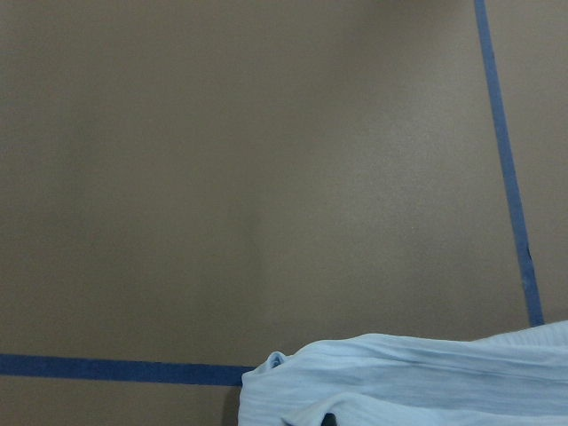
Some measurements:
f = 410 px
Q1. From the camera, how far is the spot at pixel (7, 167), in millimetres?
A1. The depth is 241 millimetres.

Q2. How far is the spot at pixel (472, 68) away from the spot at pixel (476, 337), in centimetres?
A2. Best guess: 20.0 centimetres.

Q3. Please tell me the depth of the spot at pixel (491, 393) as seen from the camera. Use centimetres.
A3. I'd say 22.2 centimetres.

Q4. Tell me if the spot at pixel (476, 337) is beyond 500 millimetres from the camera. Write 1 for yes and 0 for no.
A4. 0

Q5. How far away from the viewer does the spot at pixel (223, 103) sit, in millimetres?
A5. The camera is 276 millimetres from the spot at pixel (223, 103).

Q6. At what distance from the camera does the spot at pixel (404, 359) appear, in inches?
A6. I'd say 8.5 inches.

